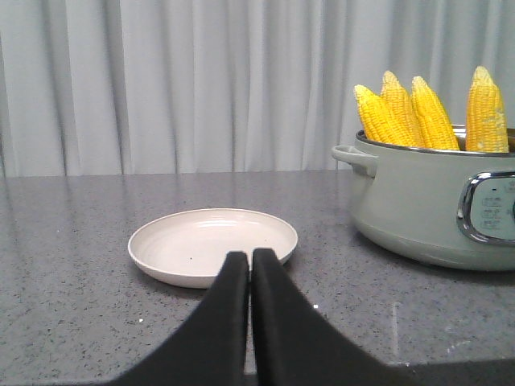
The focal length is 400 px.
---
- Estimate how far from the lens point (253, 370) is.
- About 292 millimetres.
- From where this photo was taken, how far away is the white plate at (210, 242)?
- About 492 millimetres.
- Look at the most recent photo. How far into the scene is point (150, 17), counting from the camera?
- About 812 millimetres.
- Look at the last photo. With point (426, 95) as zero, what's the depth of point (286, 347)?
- About -494 millimetres.
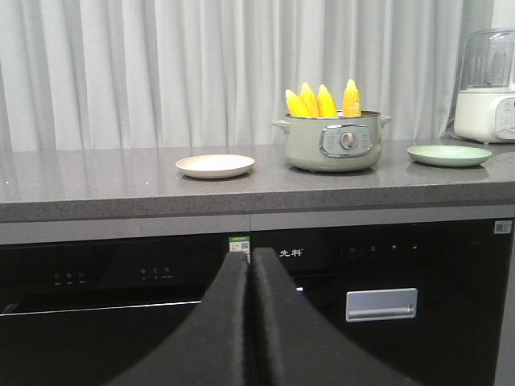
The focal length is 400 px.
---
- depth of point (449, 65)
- About 1402 millimetres.
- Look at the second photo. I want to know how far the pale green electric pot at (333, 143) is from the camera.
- About 890 millimetres.
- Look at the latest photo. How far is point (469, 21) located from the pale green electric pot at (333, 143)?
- About 900 millimetres.
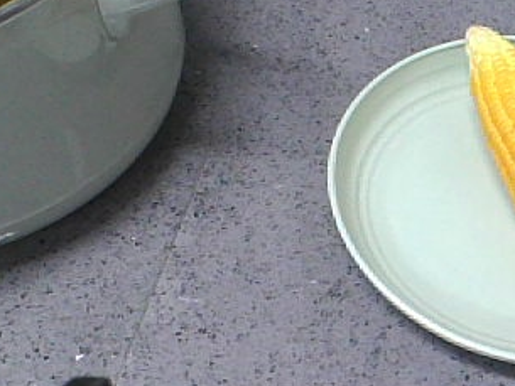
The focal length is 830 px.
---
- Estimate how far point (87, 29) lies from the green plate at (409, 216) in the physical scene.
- About 170 millimetres.
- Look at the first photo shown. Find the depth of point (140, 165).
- About 884 millimetres.
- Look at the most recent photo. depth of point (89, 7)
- About 340 millimetres.
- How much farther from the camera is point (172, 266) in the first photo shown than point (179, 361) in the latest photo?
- 62 millimetres.
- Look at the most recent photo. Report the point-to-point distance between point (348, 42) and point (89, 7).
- About 194 millimetres.
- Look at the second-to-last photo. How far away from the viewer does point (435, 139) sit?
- About 1423 millimetres.
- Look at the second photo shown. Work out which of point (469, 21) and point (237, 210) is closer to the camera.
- Point (237, 210).
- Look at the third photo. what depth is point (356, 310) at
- About 381 millimetres.
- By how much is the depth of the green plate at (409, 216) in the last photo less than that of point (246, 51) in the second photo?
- 923 millimetres.
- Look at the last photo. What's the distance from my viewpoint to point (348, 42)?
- About 493 millimetres.
